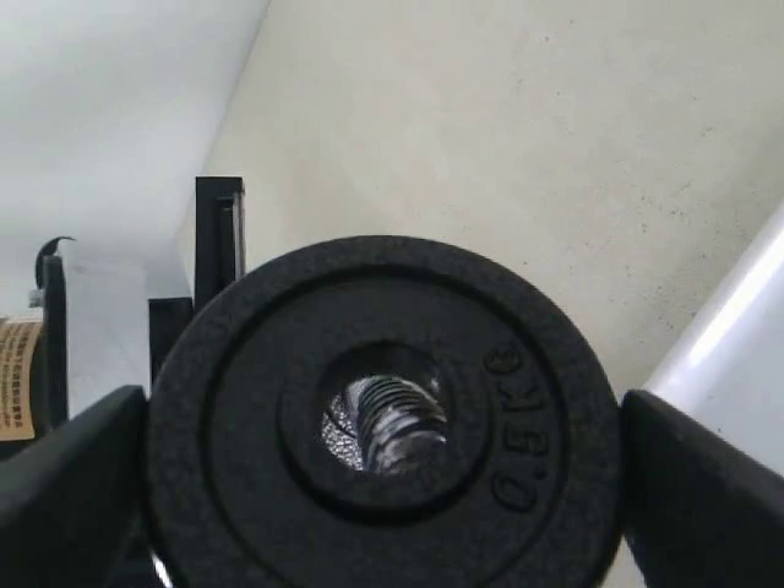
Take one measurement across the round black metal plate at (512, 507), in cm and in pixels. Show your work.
Actual size ≈ 6.9 cm
Opposite edges: (151, 412), (616, 412)
Apparent size = 616 − 151 = 465 px
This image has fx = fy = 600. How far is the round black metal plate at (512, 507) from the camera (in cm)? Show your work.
Depth = focal length × actual size / apparent size = 600 × 6.9 / 465 = 8.9 cm
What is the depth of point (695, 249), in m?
0.274
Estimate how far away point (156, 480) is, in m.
0.083
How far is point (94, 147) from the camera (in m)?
0.751
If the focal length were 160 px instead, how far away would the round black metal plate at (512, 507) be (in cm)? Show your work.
Depth = focal length × actual size / apparent size = 160 × 6.9 / 465 = 2.4 cm
